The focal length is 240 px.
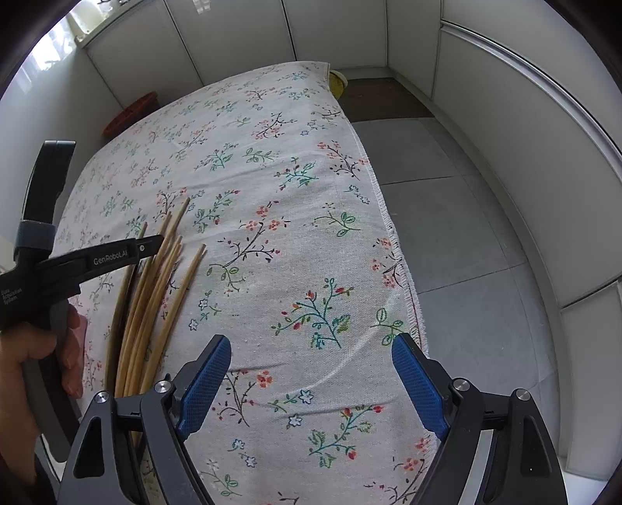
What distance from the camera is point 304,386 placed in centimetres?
13.6

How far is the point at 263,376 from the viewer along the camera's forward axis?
0.142 m

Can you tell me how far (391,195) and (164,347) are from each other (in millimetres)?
565

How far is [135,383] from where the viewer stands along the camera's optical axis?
14.8 cm

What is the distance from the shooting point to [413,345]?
98 mm

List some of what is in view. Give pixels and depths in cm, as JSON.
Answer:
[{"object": "floral tablecloth", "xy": [272, 217], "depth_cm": 19.0}]

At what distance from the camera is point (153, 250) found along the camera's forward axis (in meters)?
0.190

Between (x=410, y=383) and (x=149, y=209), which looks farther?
(x=149, y=209)

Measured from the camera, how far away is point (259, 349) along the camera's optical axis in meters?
0.150

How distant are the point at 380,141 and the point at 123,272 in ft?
2.383

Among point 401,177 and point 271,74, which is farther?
point 401,177

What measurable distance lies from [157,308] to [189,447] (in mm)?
119

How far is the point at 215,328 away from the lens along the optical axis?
159 millimetres

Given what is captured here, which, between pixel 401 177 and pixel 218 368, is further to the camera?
pixel 401 177

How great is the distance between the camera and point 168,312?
169 mm

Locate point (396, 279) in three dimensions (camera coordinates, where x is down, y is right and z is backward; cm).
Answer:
(0.5, 5.7, -15.6)

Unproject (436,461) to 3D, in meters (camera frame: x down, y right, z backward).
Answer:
(0.050, 0.033, -0.042)

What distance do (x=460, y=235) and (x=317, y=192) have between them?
45.7 cm
